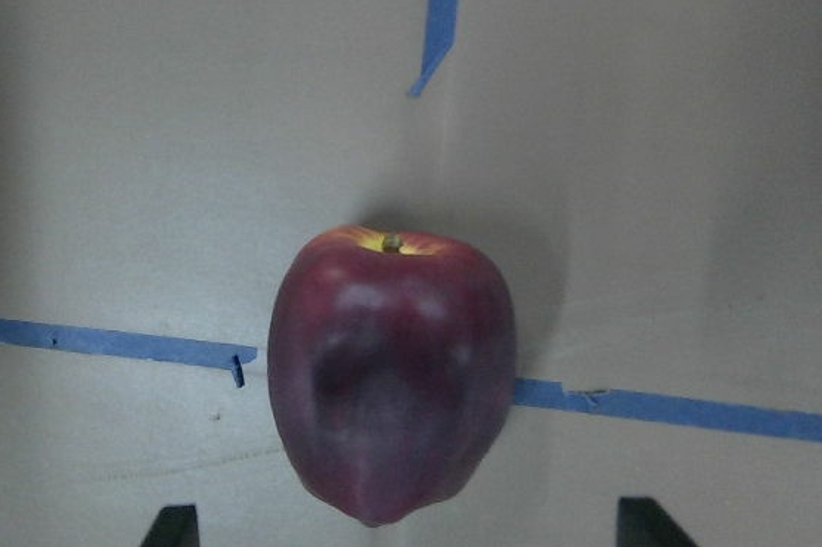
The arm brings its fingertips to the maroon apple at pixel (x=391, y=373) by translating the gripper 0.1 centimeters to the left, 2.7 centimeters up and 2.8 centimeters forward.
